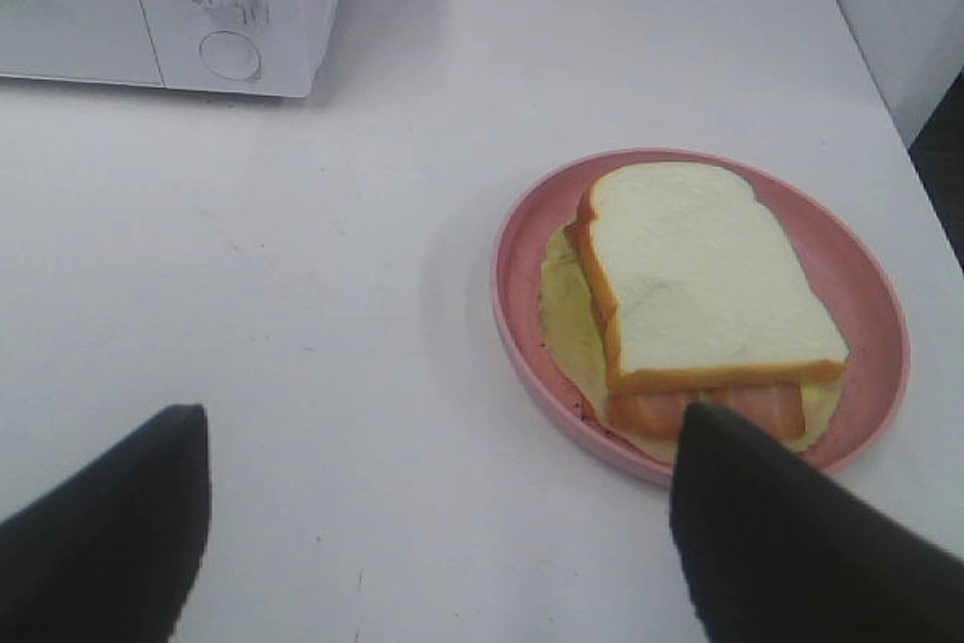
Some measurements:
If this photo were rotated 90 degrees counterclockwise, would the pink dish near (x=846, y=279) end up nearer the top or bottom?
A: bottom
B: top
B
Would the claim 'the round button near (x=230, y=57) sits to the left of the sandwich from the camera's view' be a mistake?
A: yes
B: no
B
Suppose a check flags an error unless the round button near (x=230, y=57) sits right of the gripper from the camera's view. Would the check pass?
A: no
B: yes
A
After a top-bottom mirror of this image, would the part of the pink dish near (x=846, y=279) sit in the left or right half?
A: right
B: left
A
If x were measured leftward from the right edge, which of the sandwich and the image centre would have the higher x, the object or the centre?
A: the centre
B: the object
A
